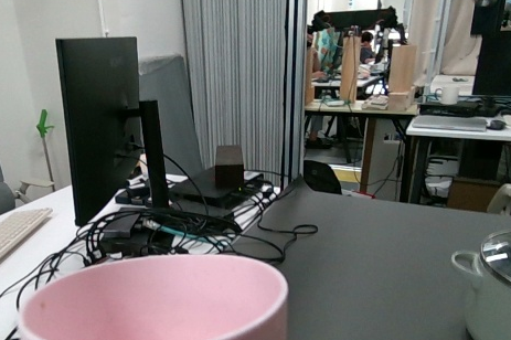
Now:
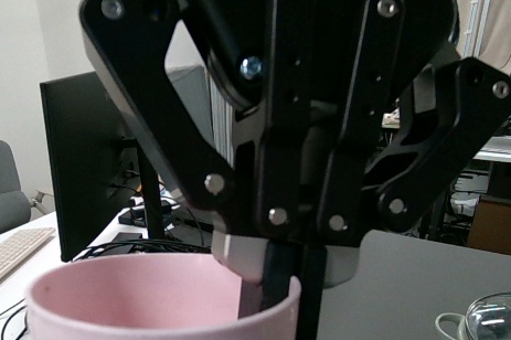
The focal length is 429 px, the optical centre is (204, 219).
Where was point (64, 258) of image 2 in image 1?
[78, 222]
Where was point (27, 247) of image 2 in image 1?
[26, 226]
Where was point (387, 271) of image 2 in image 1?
[387, 232]
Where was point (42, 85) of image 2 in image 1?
[58, 42]
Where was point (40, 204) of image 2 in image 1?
[24, 196]
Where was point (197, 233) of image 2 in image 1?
[198, 206]
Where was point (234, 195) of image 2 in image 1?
moved
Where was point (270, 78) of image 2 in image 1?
moved
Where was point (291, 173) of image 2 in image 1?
moved
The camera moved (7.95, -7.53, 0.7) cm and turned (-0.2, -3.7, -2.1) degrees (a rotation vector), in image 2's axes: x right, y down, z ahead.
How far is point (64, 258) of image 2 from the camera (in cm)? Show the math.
Match in image 1: (78, 222)
Lens distortion: small
Corrected for the turn = (78, 222) rotated by (0.2, 3.7, 2.1) degrees = (108, 216)
Shift in x = 108 − 64 = 44 px
Pixels from centre = 108 − 204 = -96 px
Depth = (focal length × move right − pixels from centre × move ahead) ÷ shift = (429 × 7.95 − (-96) × 0.7) ÷ 44 = (3410.55 − (-67.2)) ÷ 44 = 3477.75 ÷ 44 = 79.0 cm
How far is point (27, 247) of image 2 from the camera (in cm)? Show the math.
Match in image 1: (26, 226)
Lens distortion: small
Corrected for the turn = (26, 226) rotated by (0.2, 3.7, 2.1) degrees = (58, 218)
Shift in x = 58 − 27 = 31 px
Pixels from centre = 58 − 204 = -146 px
Depth = (focal length × move right − pixels from centre × move ahead) ÷ shift = (429 × 7.95 − (-146) × 0.7) ÷ 31 = (3410.55 − (-102.2)) ÷ 31 = 3512.75 ÷ 31 = 113.3 cm
